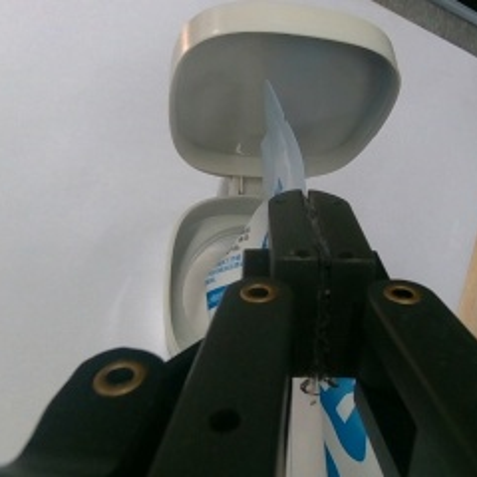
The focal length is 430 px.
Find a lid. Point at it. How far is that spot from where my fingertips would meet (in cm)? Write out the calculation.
Where the fingertips would meet: pixel (314, 246), depth ≈ 11.2 cm
Lid: pixel (309, 48), depth ≈ 12.7 cm
Forward = object depth - fingertip depth = 12.7 - 11.2 = 1.5 cm
Right of the fingertips ≈ 0.0 cm
Down from the fingertips ≈ -5.8 cm
Total distance = √(forward² + right² + down²) = √(1.5² + 0.0² + (-5.8)²) = 6.0 cm
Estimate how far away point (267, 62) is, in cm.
13.2
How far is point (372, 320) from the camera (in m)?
0.08
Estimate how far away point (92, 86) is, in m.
0.30
